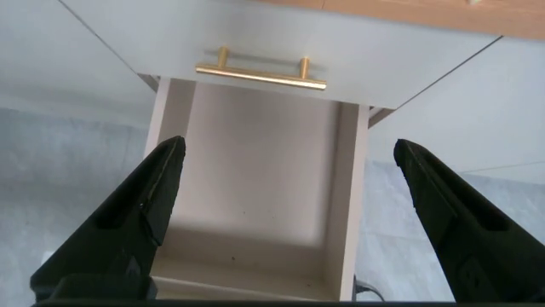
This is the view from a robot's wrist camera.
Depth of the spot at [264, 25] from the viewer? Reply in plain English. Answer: The spot at [264, 25] has a depth from the camera of 271 mm.
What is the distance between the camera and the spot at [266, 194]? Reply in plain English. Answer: The distance between the camera and the spot at [266, 194] comes out to 582 mm.
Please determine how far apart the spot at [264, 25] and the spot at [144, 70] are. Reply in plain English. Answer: The spot at [264, 25] and the spot at [144, 70] sit about 234 mm from each other.
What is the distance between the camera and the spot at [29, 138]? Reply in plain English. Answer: The distance between the camera and the spot at [29, 138] comes out to 1000 mm.
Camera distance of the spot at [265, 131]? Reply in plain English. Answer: In camera coordinates, the spot at [265, 131] has a depth of 606 mm.
